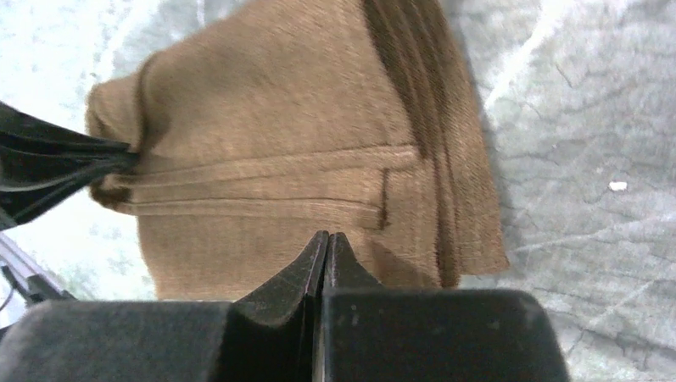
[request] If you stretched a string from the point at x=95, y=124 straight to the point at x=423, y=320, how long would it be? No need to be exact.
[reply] 30 centimetres.
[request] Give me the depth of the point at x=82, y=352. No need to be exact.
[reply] 3 centimetres.
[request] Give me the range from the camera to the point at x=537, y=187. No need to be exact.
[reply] 13 centimetres.
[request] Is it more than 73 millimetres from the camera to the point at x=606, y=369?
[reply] Yes.
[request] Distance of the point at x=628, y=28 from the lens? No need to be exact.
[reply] 11 centimetres.
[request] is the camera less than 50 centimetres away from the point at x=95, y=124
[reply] Yes.
